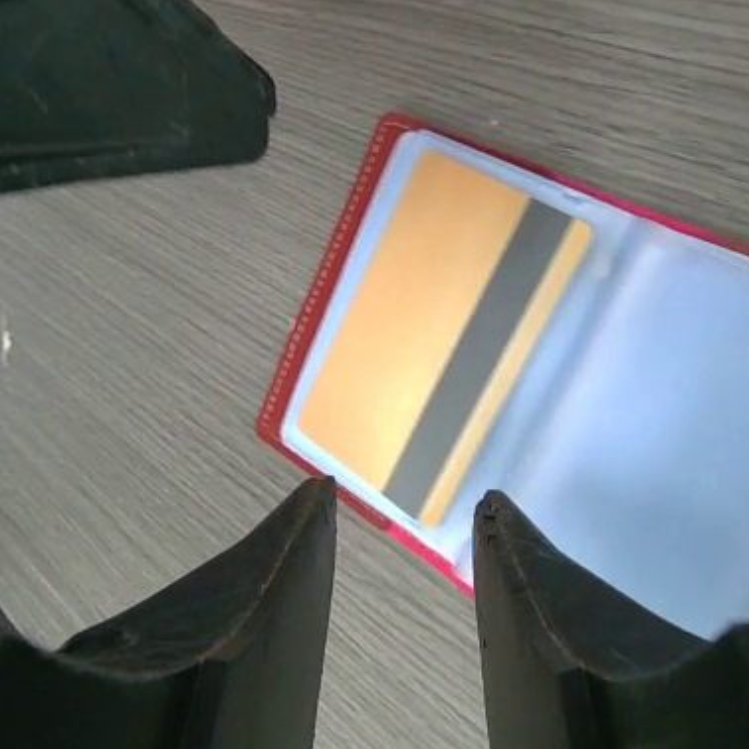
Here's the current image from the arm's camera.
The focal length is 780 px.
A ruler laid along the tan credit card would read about 8.4 cm.
